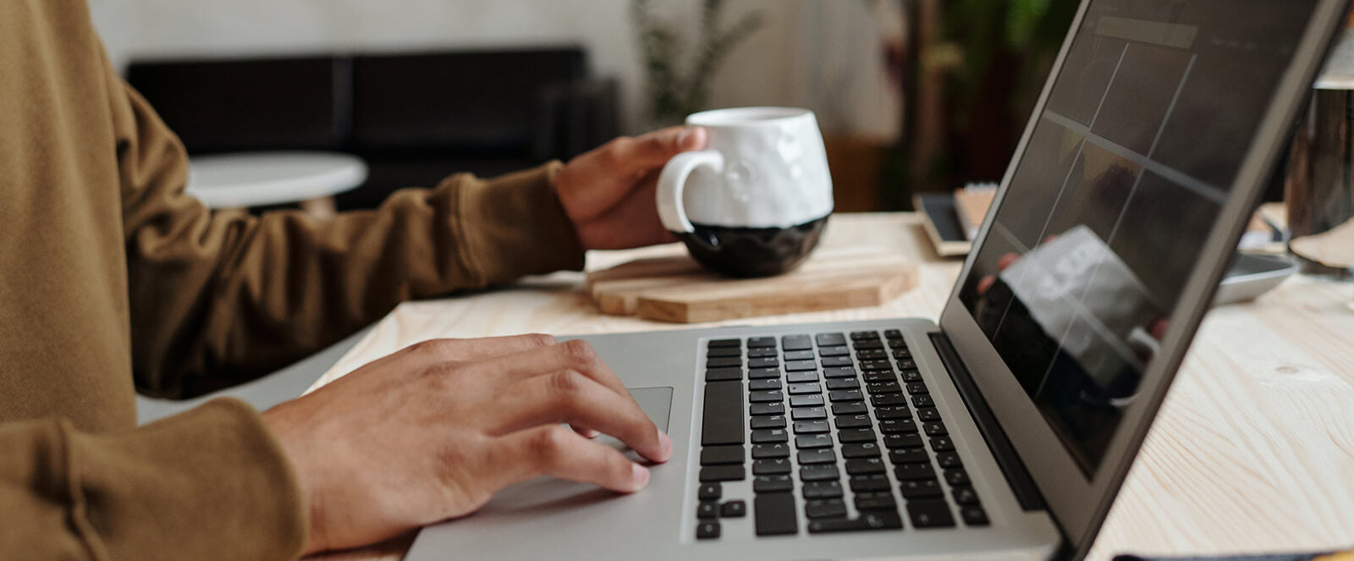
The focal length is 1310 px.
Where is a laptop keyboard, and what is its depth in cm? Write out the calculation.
Position in the image: (826, 438)
Opposite edges: (704, 405), (967, 473)
Size in pixels = √((967 - 704)² + (473 - 405)²) = 272 px
True size ≈ 11.3 cm
Distance from the camera = focal length × true size / size in pixels = 1310 × 11.3 / 272 = 54.4 cm
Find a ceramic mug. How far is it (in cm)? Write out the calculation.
Position in the image: (749, 190)
Opposite edges: (694, 256), (812, 112)
Size in pixels = √((812 - 694)² + (256 - 112)²) = 186 px
True size ≈ 11.2 cm
Distance from the camera = focal length × true size / size in pixels = 1310 × 11.2 / 186 = 78.9 cm
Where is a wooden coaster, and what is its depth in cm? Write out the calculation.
Position in the image: (751, 295)
Opposite edges: (591, 293), (916, 277)
Size in pixels = √((916 - 591)² + (293 - 277)²) = 325 px
True size ≈ 19.6 cm
Distance from the camera = focal length × true size / size in pixels = 1310 × 19.6 / 325 = 79.0 cm
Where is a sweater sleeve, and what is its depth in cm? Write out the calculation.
Position in the image: (305, 259)
Opposite edges: (130, 275), (577, 239)
Size in pixels = √((577 - 130)² + (275 - 239)²) = 448 px
True size ≈ 29.2 cm
Distance from the camera = focal length × true size / size in pixels = 1310 × 29.2 / 448 = 85.4 cm
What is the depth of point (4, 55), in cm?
72.1
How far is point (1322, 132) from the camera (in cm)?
75.7
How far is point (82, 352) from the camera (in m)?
0.72
